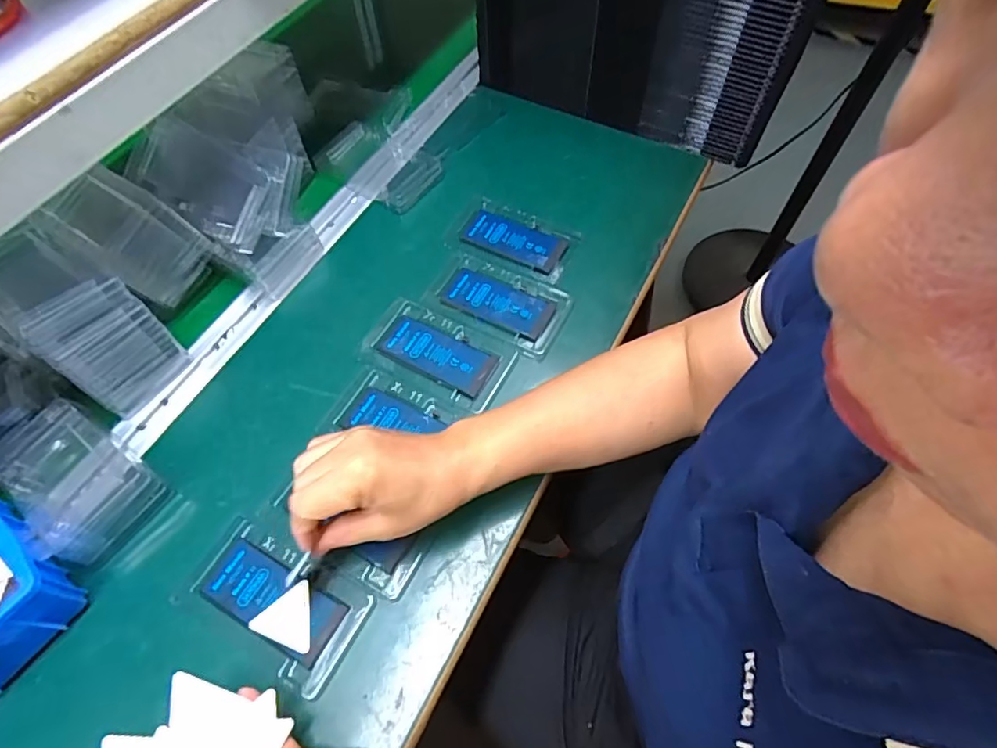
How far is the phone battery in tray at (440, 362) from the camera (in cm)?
48.4
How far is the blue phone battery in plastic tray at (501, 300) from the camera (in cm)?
51.1
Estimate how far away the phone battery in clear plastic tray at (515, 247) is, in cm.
55.0
